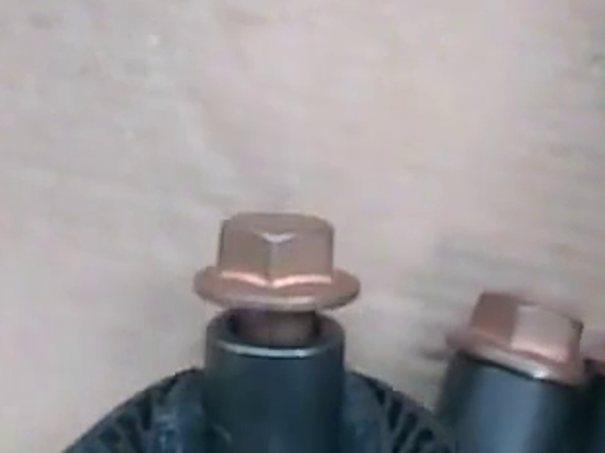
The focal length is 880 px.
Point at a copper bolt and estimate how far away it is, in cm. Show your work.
Pixel: (520, 333)
Edge pixels: (471, 317), (581, 355)
Size in the image = sqrt((581 - 471)^2 + (355 - 317)^2) = 116 px
Actual size: about 1.7 cm
Distance from the camera = focal length * actual size / size in the image = 880 * 1.7 / 116 = 12.9 cm
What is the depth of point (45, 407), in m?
0.144
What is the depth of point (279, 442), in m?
0.112
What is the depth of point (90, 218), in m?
0.147
